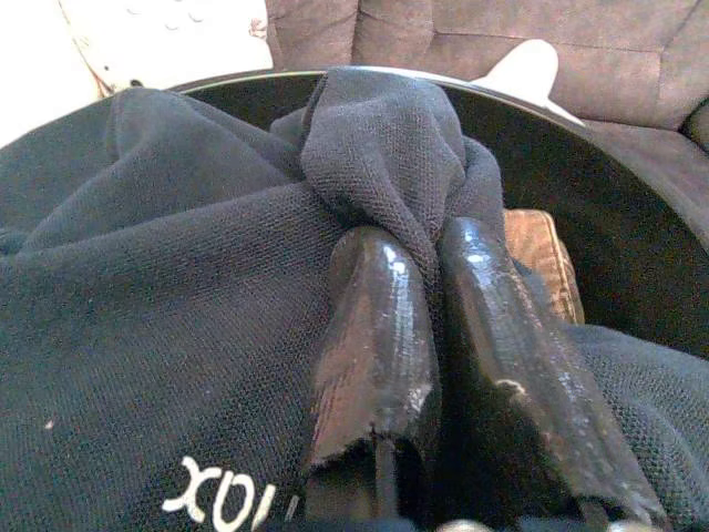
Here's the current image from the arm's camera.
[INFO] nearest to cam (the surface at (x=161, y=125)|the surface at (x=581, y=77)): surface at (x=161, y=125)
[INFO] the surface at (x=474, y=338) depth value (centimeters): 6.2
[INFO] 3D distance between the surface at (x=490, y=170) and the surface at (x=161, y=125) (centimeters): 9.6
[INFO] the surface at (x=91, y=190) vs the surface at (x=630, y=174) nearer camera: surface at (x=91, y=190)
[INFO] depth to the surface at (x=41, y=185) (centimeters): 14.6
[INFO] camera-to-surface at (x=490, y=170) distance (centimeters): 12.8
